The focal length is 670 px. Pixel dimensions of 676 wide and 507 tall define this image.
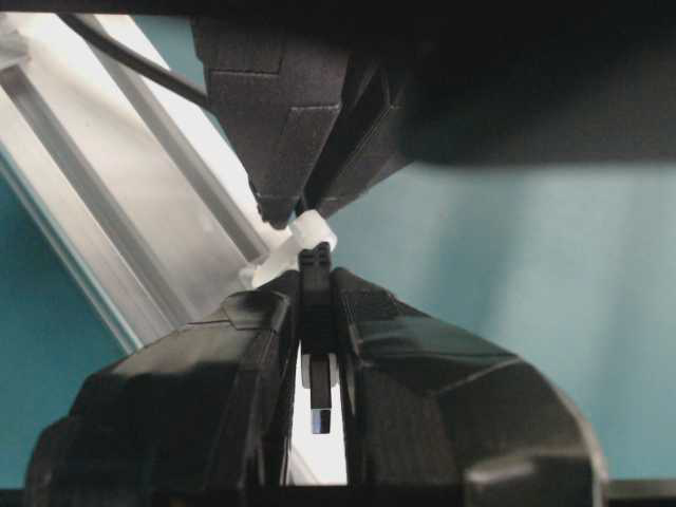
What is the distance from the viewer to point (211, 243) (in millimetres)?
178

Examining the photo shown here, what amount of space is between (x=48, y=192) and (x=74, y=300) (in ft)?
0.12

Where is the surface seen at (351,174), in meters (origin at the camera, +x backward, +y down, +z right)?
(-0.141, -0.016, 0.006)

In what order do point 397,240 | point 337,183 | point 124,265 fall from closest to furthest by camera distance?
point 337,183, point 124,265, point 397,240

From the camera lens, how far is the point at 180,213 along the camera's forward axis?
0.587ft

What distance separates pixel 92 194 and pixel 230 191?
0.118 feet

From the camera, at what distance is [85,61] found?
185mm

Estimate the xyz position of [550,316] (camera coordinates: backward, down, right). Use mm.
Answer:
(-240, 23, 81)

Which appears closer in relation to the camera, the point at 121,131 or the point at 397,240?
the point at 121,131

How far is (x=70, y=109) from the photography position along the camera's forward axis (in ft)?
0.59

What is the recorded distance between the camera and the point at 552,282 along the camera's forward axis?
0.25 metres

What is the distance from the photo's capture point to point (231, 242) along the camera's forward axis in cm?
18.0

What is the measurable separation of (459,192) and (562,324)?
60 mm

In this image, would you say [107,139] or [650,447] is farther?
[650,447]

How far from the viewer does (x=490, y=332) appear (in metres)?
0.23

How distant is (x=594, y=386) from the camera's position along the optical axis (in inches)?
9.33

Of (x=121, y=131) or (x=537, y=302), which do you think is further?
(x=537, y=302)

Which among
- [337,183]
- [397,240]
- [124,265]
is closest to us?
[337,183]

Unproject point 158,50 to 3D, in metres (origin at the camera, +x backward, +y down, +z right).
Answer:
(-0.225, -0.067, -0.055)

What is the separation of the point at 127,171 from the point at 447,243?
0.11 m

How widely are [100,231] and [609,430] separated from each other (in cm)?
18.1

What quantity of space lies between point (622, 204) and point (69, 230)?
0.21 meters

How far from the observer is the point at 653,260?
0.867ft
